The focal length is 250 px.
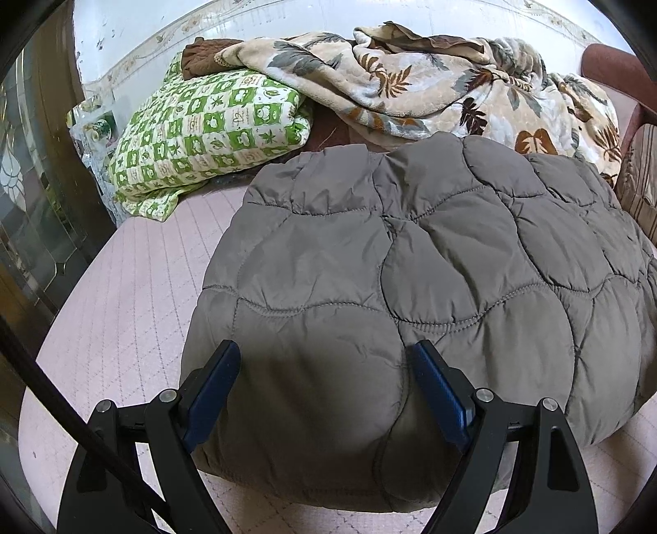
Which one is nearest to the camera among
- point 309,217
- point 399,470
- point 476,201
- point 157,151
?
point 399,470

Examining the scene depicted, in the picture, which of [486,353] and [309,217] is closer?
[486,353]

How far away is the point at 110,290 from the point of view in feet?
1.050

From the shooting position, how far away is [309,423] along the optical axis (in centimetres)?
9.8

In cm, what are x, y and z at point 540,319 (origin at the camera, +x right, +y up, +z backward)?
(10.6, -2.2, -9.2)

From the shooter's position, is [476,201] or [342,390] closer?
[342,390]

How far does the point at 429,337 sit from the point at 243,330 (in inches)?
3.88

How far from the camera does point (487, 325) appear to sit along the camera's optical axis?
0.102m

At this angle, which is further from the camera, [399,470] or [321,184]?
[321,184]

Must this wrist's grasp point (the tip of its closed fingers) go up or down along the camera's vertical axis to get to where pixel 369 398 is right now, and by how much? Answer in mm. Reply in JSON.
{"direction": "down", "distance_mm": 20}

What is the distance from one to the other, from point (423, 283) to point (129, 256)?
0.503m

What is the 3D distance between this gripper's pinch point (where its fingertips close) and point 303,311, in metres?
0.019

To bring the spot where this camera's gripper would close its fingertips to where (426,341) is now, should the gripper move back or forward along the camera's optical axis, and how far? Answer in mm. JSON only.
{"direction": "back", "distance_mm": 24}

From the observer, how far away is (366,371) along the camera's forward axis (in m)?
0.108

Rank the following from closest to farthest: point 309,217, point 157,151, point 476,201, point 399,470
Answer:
point 399,470 < point 476,201 < point 309,217 < point 157,151

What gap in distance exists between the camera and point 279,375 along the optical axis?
11.4 cm

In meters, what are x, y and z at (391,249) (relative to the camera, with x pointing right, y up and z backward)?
(0.039, 0.015, -0.153)

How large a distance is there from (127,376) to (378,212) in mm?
310

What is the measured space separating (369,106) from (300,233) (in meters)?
0.307

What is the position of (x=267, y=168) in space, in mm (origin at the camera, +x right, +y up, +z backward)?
(-62, 109, -240)

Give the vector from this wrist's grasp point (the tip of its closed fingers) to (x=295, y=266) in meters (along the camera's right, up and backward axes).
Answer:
(-0.019, 0.040, -0.021)

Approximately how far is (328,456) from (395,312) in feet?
0.255

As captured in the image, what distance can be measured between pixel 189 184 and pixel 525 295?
574 mm

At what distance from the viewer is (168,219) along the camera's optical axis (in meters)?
0.438

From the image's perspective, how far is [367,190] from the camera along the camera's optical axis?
198 millimetres

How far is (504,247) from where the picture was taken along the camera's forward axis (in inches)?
4.73

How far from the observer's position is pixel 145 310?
273 mm
